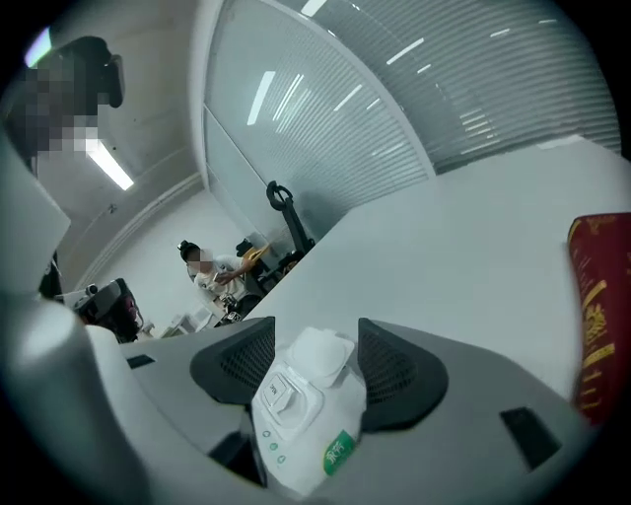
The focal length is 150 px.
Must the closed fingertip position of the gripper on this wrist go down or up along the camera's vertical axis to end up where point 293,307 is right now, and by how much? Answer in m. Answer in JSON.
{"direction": "down", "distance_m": 0.092}

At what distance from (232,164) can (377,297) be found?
1816 millimetres

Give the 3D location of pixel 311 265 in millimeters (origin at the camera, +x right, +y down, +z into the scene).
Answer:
(-20, 59, 483)

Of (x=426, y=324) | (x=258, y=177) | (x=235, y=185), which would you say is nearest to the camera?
(x=426, y=324)

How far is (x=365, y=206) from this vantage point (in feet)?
2.098

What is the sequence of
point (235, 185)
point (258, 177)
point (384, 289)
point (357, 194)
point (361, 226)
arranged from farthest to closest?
point (235, 185) → point (258, 177) → point (357, 194) → point (361, 226) → point (384, 289)

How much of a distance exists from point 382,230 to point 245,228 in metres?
2.856

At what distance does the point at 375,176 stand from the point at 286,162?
0.587 metres

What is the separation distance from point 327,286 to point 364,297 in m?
0.108

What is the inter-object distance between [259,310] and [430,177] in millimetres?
770

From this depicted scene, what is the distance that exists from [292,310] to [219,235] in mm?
3433

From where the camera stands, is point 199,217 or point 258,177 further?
point 199,217

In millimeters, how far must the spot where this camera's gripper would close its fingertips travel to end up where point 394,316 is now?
132

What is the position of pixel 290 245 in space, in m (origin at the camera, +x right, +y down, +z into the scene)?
(-0.326, -0.033, 1.799)

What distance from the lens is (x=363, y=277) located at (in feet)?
0.914

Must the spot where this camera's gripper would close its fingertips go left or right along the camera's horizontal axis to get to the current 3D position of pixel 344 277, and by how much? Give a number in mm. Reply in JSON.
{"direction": "right", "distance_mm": 67}

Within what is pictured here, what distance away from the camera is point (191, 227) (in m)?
2.715

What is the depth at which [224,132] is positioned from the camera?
1.035 meters

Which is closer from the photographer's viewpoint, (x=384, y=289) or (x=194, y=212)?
(x=384, y=289)

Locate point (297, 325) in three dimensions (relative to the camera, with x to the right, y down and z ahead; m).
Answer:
(-0.040, 0.159, 0.281)

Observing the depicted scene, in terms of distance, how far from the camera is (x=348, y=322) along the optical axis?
0.214 metres

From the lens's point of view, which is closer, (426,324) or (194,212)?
(426,324)

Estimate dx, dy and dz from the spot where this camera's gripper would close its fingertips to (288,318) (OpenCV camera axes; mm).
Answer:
(-59, 109, 215)

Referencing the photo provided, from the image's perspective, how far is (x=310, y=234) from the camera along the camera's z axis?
131.2 centimetres

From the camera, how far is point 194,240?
2745 mm

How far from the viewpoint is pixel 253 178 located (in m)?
1.273

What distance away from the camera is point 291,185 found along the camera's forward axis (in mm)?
1023
